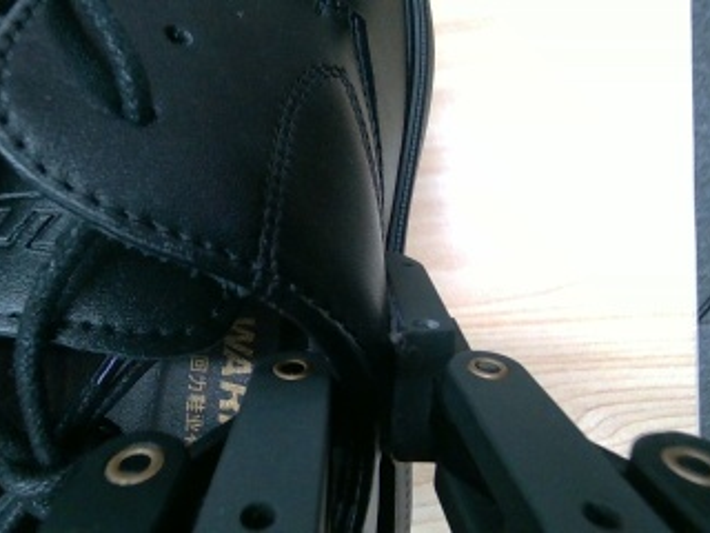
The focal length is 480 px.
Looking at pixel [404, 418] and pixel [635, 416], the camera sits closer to pixel [404, 418].
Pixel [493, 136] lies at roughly 264 millimetres from the camera.
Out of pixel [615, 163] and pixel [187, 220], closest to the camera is pixel [187, 220].
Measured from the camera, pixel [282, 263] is 68 millimetres away.
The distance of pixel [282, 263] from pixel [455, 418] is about 34 millimetres.
